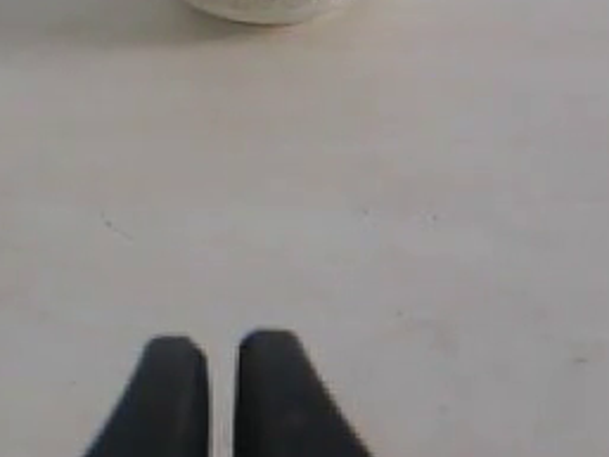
### I'd like the distance from the camera to the surface at <524, 389>.
around 13.2in

### Estimate depth: the surface at <148, 316>.
around 14.2in

### Let me know the depth of the surface at <546, 247>.
around 14.8in

### Relative to the surface at <261, 228>, how far back does the surface at <446, 24> sit?
around 3.3in

### Please tell me the depth of the surface at <195, 138> as seen from the camera.
around 16.7in

### I'd like the distance from the camera to the surface at <543, 117>.
around 16.7in

### Not the pixel distance, the real one: how far is the surface at <546, 247> from the surface at <524, 389>?
around 2.3in

